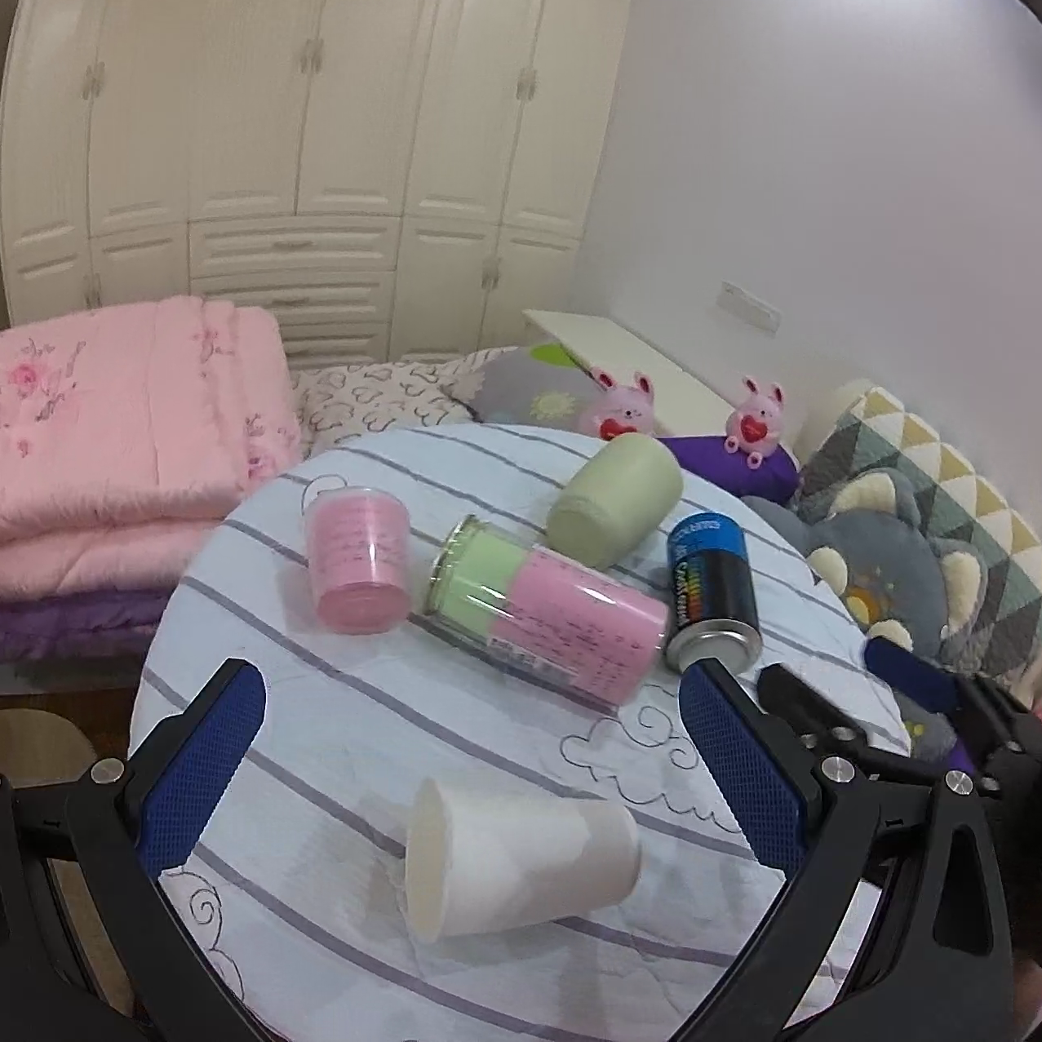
Q1. Before I do anything, I need to know how wide the pink cup @ (x=355, y=528) is. [m] No need to be exact.
A1. About 0.06 metres across.

Q2. how far between the pale green cup @ (x=618, y=498) and the blue can @ (x=713, y=594)
[m] No need to be exact.
A2. The distance is about 0.10 metres.

Q3. Which is at less depth: the pink cup @ (x=355, y=528) or the white paper cup @ (x=490, y=863)?
A3. The white paper cup is closest.

Q4. Camera-to-pale green cup @ (x=618, y=498) range (m)? No need to be exact.
A4. Its depth is about 0.34 metres.

Q5. I'd like the distance from the camera to the blue can. [m] No need to be exact.
A5. It's roughly 0.29 metres from the lens.

